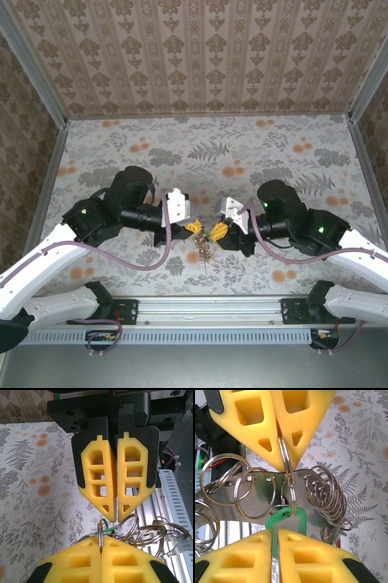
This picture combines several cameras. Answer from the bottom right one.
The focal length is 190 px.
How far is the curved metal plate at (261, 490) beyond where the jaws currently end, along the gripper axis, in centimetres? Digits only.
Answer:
1.6
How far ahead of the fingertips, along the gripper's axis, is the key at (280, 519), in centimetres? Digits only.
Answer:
1.1
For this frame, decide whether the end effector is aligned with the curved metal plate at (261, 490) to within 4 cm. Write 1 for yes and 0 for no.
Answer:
1
